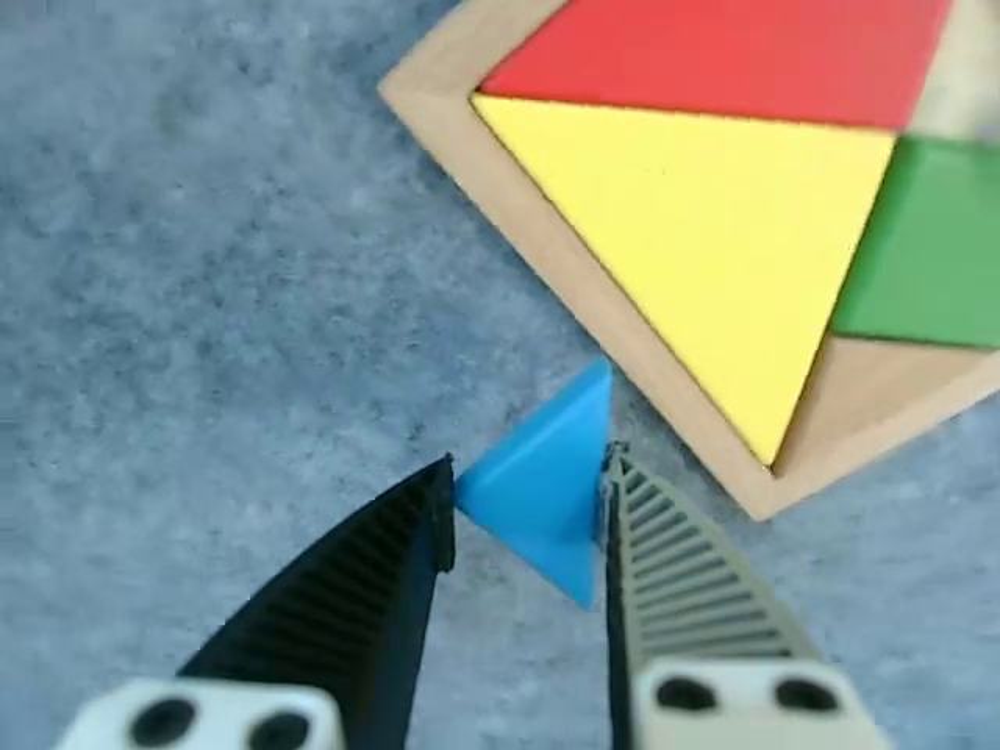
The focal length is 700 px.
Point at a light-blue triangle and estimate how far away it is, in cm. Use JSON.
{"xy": [539, 500], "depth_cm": 12.6}
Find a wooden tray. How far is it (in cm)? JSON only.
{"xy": [578, 271], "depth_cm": 12.5}
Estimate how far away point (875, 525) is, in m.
0.170
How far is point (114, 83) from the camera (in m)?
0.114
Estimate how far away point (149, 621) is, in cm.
18.1
